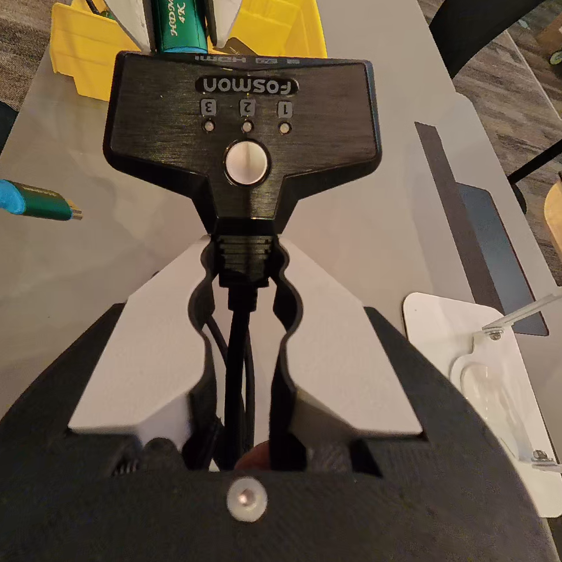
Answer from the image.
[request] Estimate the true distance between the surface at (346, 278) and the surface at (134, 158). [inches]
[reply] 12.8 inches.
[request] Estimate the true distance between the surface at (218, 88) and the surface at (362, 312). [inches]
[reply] 3.5 inches.
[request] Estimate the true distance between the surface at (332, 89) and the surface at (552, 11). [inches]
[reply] 229.1 inches.
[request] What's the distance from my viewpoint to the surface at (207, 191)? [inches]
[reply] 4.5 inches.
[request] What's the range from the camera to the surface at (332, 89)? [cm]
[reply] 11.7 centimetres.
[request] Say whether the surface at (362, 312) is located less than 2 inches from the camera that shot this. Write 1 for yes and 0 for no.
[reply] 0
